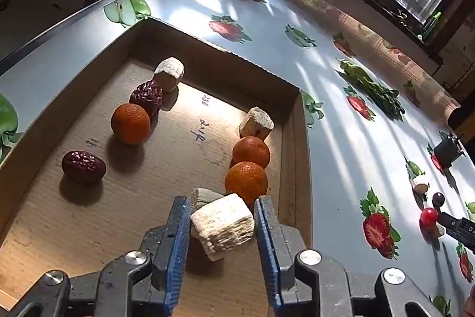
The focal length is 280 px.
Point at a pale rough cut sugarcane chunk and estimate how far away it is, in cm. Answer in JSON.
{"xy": [258, 124], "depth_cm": 26.6}
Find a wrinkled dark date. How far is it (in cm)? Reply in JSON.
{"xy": [83, 168], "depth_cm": 17.1}
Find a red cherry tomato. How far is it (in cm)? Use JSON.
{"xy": [430, 215], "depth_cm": 30.8}
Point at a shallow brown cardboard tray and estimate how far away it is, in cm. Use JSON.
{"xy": [30, 223], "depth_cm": 14.5}
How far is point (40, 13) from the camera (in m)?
1.381
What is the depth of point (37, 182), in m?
0.164
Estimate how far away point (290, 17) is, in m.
0.621
